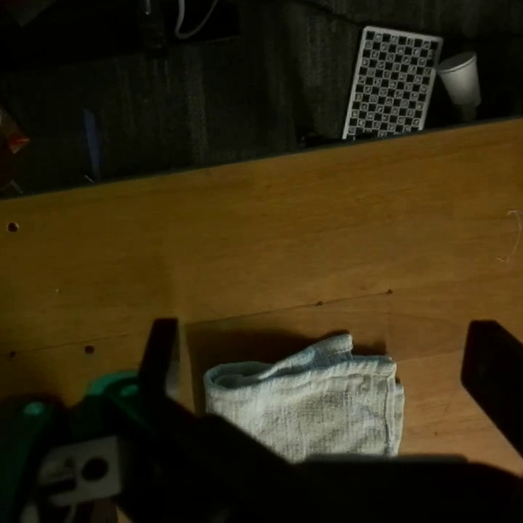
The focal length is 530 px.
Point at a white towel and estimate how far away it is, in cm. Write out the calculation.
Pixel: (316, 404)
Opposite edges: (205, 404), (403, 392)
Size in the image = sqrt((403 - 205)**2 + (404 - 392)**2) = 198 px
Physical size ~ 19.6 cm
Distance from the camera = focal length * physical size / size in the image = 530 * 19.6 / 198 = 52.5 cm
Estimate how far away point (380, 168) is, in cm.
46.3
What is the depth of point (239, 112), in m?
1.24
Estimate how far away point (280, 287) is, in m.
0.49
